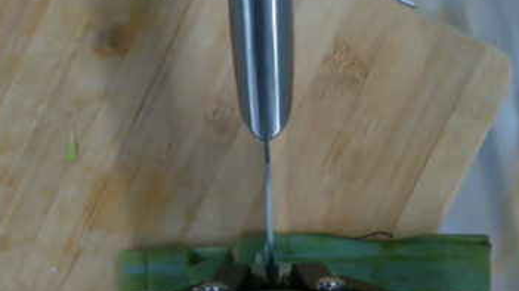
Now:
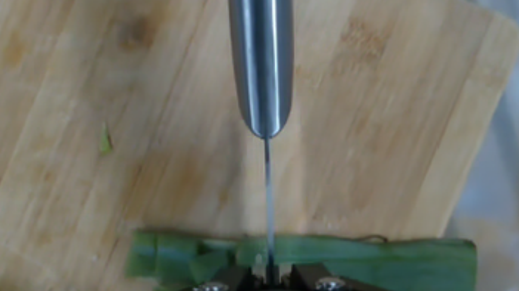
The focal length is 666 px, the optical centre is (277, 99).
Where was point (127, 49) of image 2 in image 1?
[102, 56]
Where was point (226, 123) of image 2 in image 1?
[199, 139]
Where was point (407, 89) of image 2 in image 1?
[389, 117]
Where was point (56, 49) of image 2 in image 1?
[29, 51]
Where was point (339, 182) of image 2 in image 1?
[312, 210]
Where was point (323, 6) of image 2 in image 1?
[307, 25]
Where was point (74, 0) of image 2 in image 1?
[50, 2]
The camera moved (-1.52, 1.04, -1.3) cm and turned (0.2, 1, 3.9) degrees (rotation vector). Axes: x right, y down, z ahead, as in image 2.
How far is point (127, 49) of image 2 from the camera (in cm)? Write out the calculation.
Same point in image 1: (102, 56)
Lens distortion: small
Without the rotation = (102, 56) rotated by (-0.2, -1, -3.9) degrees = (87, 71)
Disparity in x = 87 - 127 = -40 px
Pixels from centre = 87 - 277 = -190 px
Depth = (focal length · move right - pixels from centre · move ahead) / disparity = (666 · (-1.52) - (-190) · (-1.3)) / (-40) = (-1012.32 - 247) / (-40) = -1259.32 / (-40) = 31.5 cm
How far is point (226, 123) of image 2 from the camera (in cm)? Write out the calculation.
Same point in image 1: (199, 139)
Lens distortion: small
Without the rotation = (199, 139) rotated by (-0.2, -1, -3.9) degrees = (190, 147)
Disparity in x = 190 - 226 = -36 px
Pixels from centre = 190 - 277 = -87 px
Depth = (focal length · move right - pixels from centre · move ahead) / disparity = (666 · (-1.52) - (-87) · (-1.3)) / (-36) = (-1012.32 - 113.1) / (-36) = -1125.42 / (-36) = 31.3 cm
